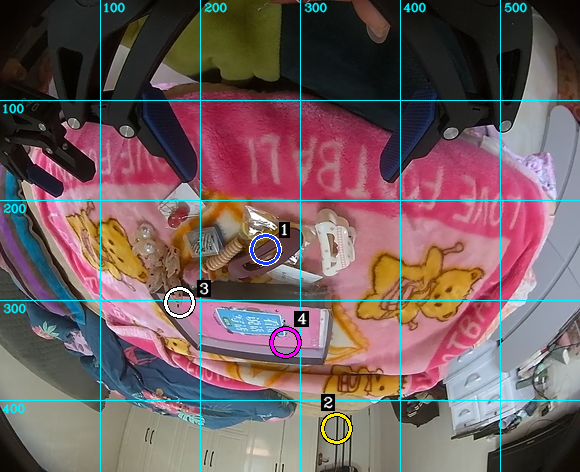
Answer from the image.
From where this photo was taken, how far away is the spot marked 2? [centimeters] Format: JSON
{"value_cm": 225.9}
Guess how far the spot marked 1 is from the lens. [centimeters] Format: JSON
{"value_cm": 24.2}
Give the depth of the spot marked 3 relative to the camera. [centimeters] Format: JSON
{"value_cm": 30.7}
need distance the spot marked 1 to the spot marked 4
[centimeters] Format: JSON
{"value_cm": 28.6}
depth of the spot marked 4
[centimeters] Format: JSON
{"value_cm": 44.0}
